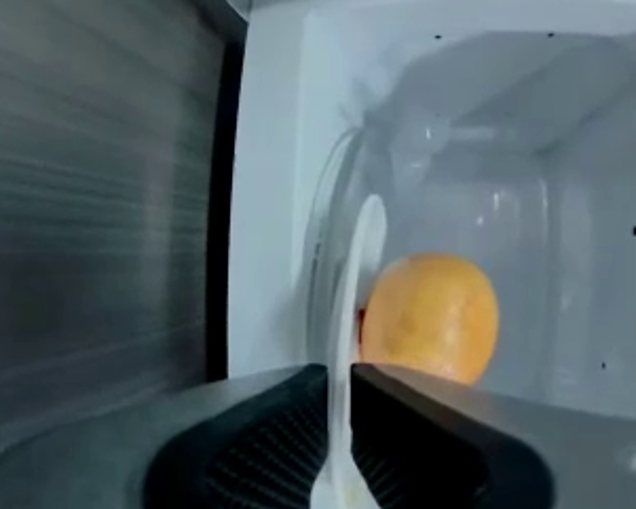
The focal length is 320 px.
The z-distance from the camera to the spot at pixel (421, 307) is 12 cm.
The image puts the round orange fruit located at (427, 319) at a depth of 12 cm.
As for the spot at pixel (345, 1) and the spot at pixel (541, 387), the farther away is the spot at pixel (541, 387).
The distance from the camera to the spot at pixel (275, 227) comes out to 11 cm.
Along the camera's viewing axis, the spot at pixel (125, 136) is 10 cm out.
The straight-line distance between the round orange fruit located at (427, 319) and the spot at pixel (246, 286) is 7 cm.
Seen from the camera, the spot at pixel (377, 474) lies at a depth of 9 cm.
